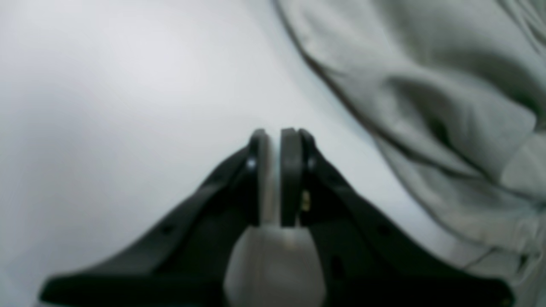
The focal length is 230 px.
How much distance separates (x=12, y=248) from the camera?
114 millimetres

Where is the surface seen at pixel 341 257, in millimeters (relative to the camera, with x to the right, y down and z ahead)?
(20, 31, 72)

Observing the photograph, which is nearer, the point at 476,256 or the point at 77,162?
the point at 77,162

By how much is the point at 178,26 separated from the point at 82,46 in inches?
1.81

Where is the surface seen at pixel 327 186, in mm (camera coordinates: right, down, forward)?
(17, 11, 80)

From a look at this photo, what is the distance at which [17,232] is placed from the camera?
114mm

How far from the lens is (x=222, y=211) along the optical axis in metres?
0.077

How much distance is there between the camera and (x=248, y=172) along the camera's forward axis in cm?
8.8

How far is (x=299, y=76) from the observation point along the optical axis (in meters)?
0.127

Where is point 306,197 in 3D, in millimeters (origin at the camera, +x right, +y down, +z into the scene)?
(12, 17, 95)

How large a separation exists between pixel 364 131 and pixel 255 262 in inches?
3.84

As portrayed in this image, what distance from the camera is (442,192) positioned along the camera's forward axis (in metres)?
0.140

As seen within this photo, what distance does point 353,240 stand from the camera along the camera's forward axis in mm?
65

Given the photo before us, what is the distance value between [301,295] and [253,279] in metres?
0.031

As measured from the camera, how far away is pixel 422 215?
5.91 inches

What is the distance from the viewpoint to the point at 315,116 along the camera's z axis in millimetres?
132

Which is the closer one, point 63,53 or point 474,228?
point 63,53

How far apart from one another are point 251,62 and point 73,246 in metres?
0.134

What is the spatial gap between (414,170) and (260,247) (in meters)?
0.101

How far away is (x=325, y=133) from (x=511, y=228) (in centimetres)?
13.5
